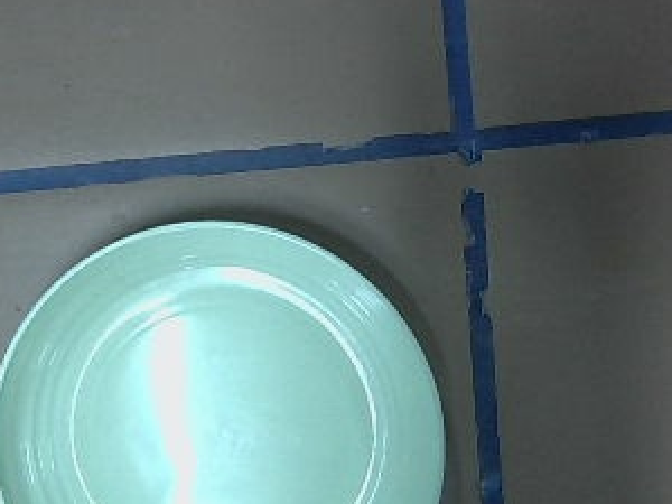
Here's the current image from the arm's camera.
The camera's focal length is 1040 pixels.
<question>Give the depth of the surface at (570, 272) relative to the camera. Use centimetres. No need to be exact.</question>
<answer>Roughly 47 cm.</answer>
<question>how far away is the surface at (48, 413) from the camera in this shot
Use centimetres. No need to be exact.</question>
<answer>46 cm, roughly.</answer>
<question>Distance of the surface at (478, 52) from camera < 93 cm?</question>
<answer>yep</answer>
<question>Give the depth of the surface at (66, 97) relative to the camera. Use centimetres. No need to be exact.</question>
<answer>The depth is 46 cm.</answer>
